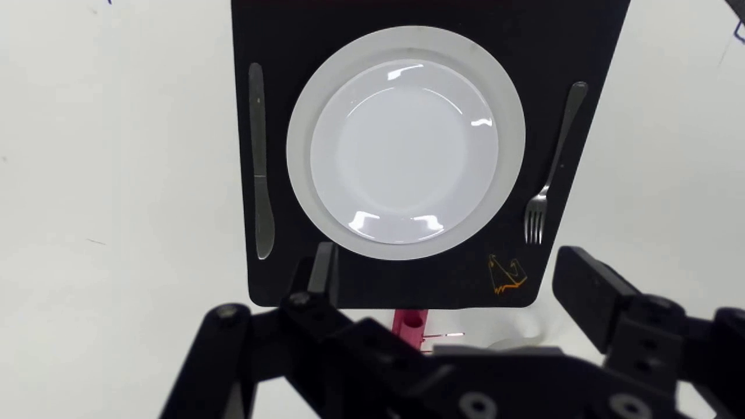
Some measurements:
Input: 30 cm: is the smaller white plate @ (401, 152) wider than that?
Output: no
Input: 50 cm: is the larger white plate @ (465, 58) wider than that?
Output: no
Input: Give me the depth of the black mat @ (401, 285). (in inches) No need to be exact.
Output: 19 in
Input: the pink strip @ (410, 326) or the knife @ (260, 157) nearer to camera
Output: the knife
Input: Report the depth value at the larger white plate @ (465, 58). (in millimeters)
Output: 366 mm
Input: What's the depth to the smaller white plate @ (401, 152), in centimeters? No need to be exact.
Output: 41 cm
